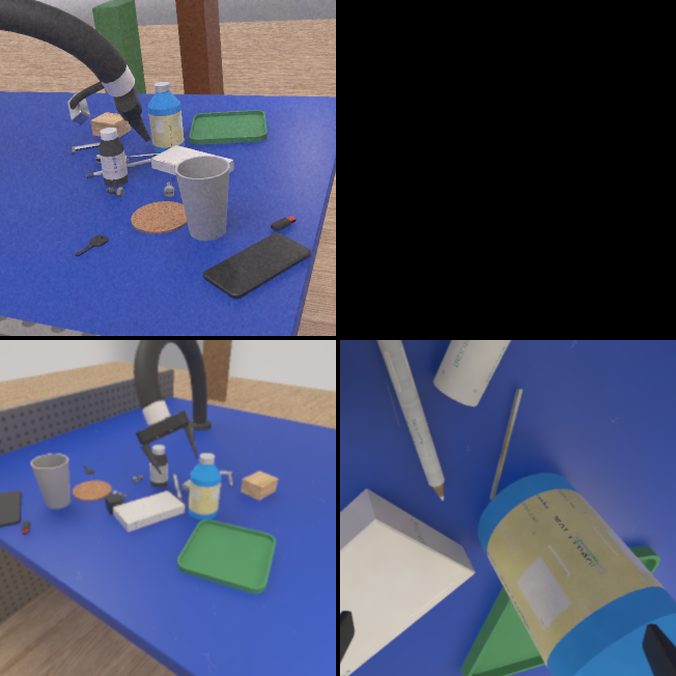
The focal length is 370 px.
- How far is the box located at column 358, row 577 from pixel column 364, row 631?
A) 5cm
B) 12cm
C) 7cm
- A
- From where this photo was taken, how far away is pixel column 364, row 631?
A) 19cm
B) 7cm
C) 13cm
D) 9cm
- A
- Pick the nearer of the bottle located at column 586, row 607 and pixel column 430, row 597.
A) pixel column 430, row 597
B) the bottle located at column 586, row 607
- B
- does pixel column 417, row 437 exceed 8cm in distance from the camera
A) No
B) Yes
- B
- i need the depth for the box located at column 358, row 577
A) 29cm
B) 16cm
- B
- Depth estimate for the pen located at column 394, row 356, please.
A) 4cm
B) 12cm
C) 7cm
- B
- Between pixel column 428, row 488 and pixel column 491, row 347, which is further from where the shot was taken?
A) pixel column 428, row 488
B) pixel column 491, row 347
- A
